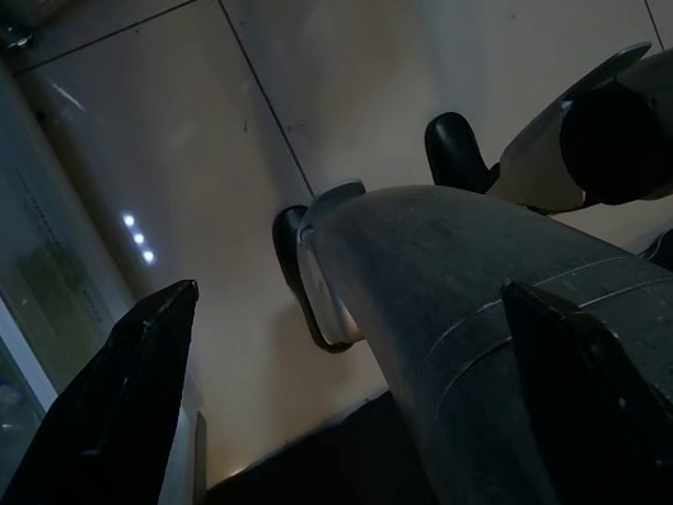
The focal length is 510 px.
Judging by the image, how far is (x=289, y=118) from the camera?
62.9 centimetres

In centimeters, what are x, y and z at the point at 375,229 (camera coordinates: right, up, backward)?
(1.6, 0.9, -21.0)

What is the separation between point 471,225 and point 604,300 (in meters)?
0.06

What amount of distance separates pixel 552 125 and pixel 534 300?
0.34m

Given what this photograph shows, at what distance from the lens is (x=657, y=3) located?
74.7 cm

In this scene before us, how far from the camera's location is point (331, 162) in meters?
0.65

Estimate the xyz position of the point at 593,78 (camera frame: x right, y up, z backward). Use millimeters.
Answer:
(178, 121, -354)

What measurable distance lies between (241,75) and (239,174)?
0.12 meters

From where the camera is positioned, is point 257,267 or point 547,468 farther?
point 257,267

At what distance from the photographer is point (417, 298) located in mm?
156

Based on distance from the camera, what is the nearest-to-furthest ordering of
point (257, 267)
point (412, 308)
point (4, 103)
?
point (412, 308)
point (4, 103)
point (257, 267)

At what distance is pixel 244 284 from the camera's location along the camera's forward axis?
2.073 ft

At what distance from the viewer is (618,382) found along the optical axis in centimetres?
7.9

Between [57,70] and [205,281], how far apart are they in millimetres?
297

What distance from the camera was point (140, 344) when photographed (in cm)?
8.3

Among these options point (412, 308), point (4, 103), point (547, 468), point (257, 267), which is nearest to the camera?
point (547, 468)

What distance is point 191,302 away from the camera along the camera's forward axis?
109 mm

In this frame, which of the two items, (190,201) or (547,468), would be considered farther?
(190,201)

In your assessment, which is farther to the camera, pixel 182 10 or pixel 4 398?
pixel 182 10

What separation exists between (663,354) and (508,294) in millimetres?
38

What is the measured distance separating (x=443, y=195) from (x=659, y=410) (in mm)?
148

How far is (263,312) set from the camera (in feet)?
2.10

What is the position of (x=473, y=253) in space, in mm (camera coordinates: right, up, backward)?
(42, 0, -160)
